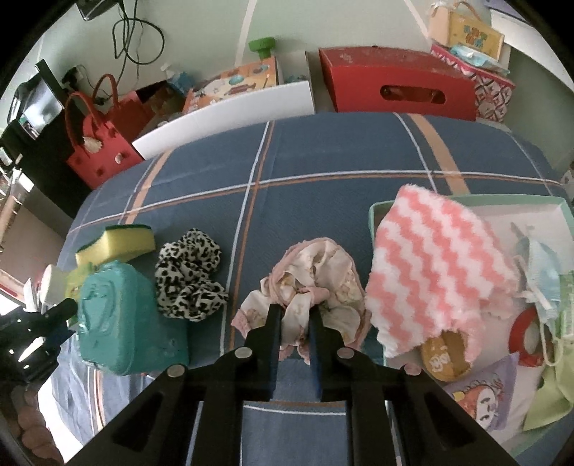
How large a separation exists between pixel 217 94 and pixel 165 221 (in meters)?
0.34

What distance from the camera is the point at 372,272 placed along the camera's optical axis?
12.1 centimetres

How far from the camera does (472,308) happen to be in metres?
0.09

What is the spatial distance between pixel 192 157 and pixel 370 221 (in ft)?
0.97

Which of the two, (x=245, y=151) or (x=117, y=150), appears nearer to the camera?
(x=245, y=151)

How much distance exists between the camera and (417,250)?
0.12m

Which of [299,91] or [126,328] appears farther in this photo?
[299,91]

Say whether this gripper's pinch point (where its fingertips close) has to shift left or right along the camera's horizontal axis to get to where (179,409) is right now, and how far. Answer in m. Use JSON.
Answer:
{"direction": "left", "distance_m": 0.036}

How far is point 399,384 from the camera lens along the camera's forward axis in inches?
2.45

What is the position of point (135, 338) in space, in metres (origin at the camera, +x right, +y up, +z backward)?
(-0.100, -0.055, -0.110)

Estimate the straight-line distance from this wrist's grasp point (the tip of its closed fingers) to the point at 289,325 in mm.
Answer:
24

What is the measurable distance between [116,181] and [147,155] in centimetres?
9.5

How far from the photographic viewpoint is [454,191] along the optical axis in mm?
178

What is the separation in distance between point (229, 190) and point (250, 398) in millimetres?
224

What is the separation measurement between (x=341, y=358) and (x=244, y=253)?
14.4cm

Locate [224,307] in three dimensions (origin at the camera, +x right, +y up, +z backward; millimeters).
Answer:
(-57, -47, -180)

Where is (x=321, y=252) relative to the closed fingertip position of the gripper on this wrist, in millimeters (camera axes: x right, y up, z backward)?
(16, 37, 7)

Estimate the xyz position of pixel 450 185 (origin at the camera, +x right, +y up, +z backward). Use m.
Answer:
(0.171, 0.073, -0.183)

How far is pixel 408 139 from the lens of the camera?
22.6 centimetres

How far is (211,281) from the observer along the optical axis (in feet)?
0.58

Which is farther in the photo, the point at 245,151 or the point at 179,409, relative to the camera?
the point at 245,151

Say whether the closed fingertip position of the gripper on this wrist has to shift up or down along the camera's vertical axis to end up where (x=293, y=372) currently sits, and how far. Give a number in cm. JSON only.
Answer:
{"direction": "down", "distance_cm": 5.1}

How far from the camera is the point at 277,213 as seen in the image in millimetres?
212

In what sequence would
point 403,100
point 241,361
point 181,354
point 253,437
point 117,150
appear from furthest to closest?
1. point 117,150
2. point 403,100
3. point 181,354
4. point 253,437
5. point 241,361

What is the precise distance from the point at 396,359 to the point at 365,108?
0.41 metres

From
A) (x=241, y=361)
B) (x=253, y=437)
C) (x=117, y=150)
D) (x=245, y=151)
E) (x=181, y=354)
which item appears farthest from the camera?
(x=117, y=150)

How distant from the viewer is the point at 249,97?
1.002 feet
